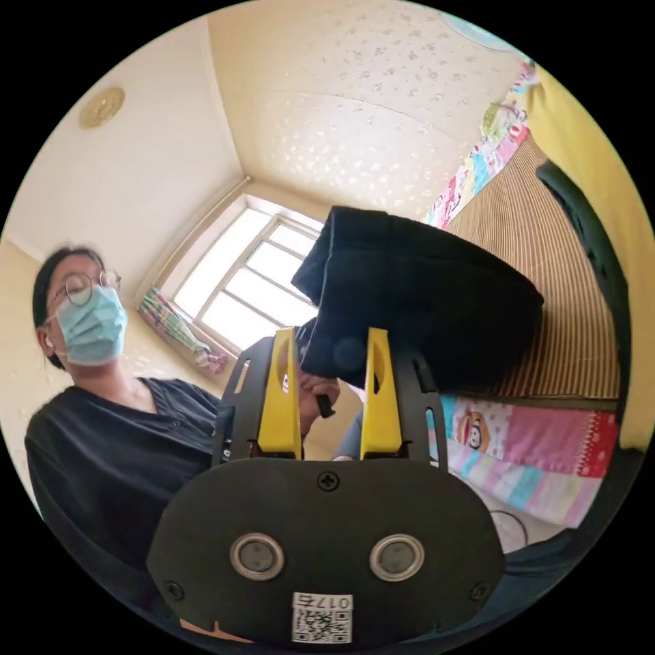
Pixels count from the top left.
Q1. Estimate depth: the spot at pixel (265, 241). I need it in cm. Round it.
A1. 259 cm or so.

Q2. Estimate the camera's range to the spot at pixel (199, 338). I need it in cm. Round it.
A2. I'd estimate 207 cm.

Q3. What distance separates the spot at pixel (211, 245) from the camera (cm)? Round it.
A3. Close to 254 cm.

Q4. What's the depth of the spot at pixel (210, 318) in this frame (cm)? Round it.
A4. Around 233 cm.

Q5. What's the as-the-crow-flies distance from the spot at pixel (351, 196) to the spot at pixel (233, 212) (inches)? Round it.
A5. Around 76 in, point to point.

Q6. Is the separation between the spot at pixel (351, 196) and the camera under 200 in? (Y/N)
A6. Y

